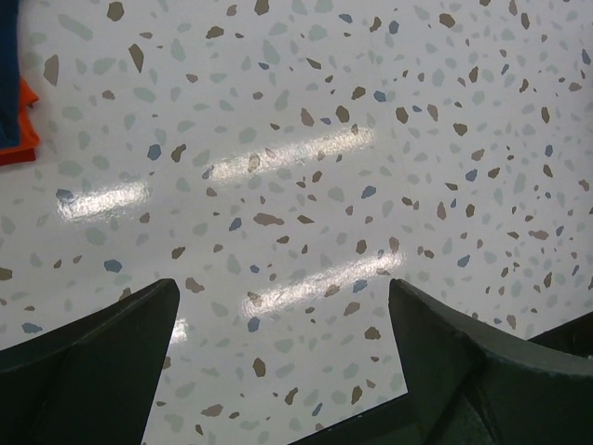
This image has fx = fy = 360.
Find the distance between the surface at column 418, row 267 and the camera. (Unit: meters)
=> About 0.41m from the camera.
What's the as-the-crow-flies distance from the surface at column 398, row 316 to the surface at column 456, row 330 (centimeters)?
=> About 4cm, straight-line.
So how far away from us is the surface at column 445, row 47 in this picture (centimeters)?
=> That's 42cm.
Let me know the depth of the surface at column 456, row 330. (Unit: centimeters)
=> Roughly 9cm.
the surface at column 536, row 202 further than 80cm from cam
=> No
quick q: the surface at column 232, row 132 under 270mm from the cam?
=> No
